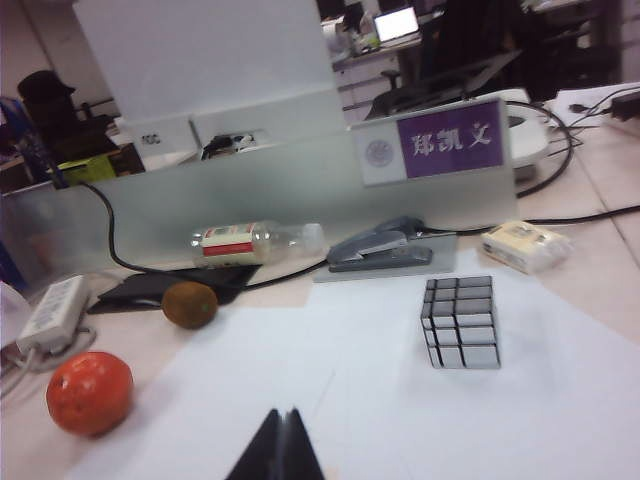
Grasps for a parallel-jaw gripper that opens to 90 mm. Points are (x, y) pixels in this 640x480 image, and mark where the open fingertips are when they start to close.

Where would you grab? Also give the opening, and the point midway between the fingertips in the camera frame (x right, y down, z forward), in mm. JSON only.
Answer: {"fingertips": [[417, 323], [510, 321]], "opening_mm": 79, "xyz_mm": [121, 75, 405]}

